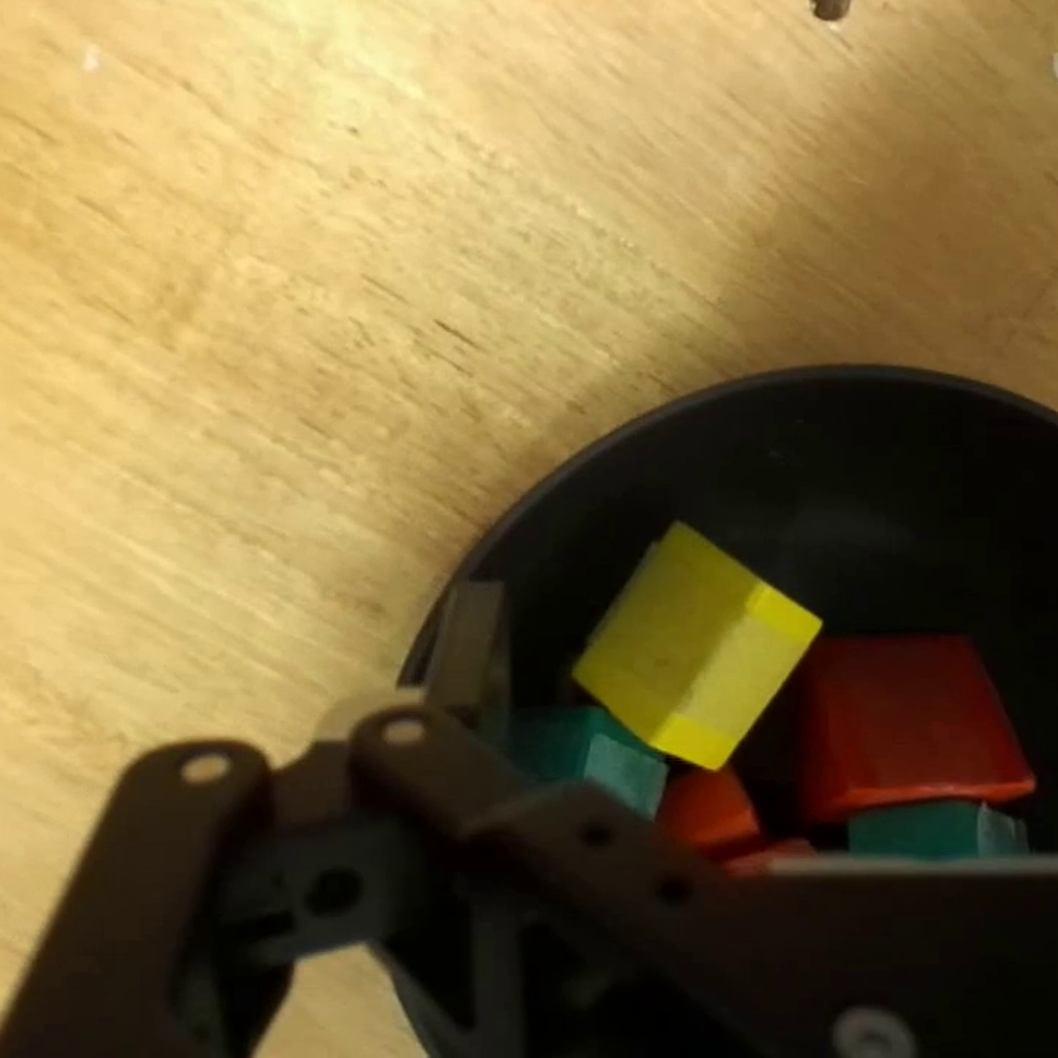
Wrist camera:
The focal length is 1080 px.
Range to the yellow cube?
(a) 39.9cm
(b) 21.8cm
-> (b) 21.8cm
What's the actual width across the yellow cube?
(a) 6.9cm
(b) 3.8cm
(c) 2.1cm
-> (b) 3.8cm
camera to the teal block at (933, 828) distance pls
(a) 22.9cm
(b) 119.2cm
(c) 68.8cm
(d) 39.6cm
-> (a) 22.9cm
